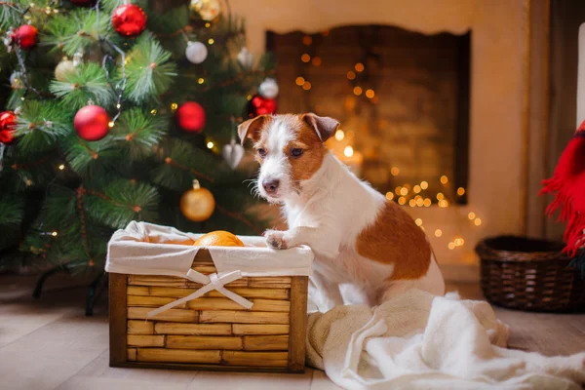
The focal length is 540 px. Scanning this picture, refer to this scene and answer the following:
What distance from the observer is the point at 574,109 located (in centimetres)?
299

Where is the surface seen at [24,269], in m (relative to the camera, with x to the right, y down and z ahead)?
(-1.51, 0.42, 3.07)

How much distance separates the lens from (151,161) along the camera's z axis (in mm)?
2486

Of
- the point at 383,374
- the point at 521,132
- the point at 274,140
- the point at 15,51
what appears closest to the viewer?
the point at 383,374

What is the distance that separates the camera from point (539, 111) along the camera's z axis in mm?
3398

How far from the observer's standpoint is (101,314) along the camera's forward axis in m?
2.37

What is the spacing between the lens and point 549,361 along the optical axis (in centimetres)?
156

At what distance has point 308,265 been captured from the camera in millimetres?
1673

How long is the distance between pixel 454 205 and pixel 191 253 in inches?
90.9

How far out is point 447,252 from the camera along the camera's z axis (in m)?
3.50

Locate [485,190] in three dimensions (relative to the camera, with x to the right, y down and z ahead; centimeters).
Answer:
(123, -3, 349)

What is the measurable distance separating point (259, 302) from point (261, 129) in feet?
2.20

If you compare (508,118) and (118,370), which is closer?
(118,370)

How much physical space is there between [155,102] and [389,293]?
126 centimetres

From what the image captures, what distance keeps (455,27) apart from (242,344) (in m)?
2.57

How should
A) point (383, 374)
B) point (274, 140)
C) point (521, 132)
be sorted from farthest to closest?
point (521, 132), point (274, 140), point (383, 374)

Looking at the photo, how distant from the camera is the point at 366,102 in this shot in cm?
362

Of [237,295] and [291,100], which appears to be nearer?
[237,295]

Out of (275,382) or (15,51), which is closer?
(275,382)

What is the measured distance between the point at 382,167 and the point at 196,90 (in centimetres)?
158

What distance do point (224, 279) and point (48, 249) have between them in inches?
42.6

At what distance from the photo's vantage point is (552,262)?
2.56 meters

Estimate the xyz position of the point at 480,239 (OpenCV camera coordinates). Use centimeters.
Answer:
(120, 28, 347)
